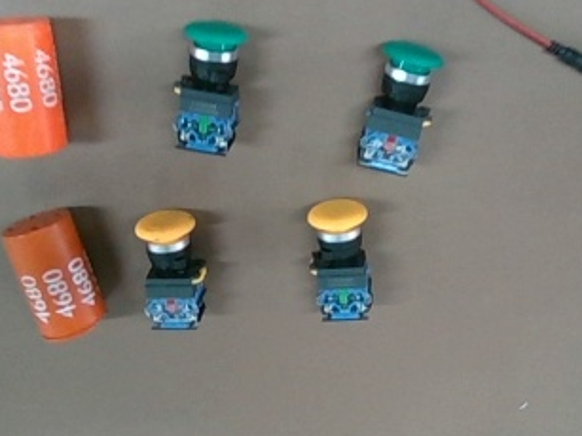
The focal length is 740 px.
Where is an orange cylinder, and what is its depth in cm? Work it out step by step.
Pixel: (14, 48)
Opposite edges: (9, 19), (30, 156)
Span in the image = √((30 - 9)² + (156 - 19)²) = 139 px
Physical span ≈ 8.2 cm
Distance from the camera = focal length × physical span / span in the image = 740 × 8.2 / 139 = 43.7 cm
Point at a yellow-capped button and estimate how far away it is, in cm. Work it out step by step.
Pixel: (169, 224)
Opposite edges: (137, 226), (194, 226)
Span in the image = 194 - 137 = 57 px
Physical span ≈ 3.7 cm
Distance from the camera = focal length × physical span / span in the image = 740 × 3.7 / 57 = 48.0 cm
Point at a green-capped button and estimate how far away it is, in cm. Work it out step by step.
Pixel: (211, 35)
Opposite edges: (186, 36), (247, 36)
Span in the image = 247 - 186 = 61 px
Physical span ≈ 3.6 cm
Distance from the camera = focal length × physical span / span in the image = 740 × 3.6 / 61 = 43.7 cm
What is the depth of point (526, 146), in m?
0.48
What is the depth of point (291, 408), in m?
0.55
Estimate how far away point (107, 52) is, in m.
0.47
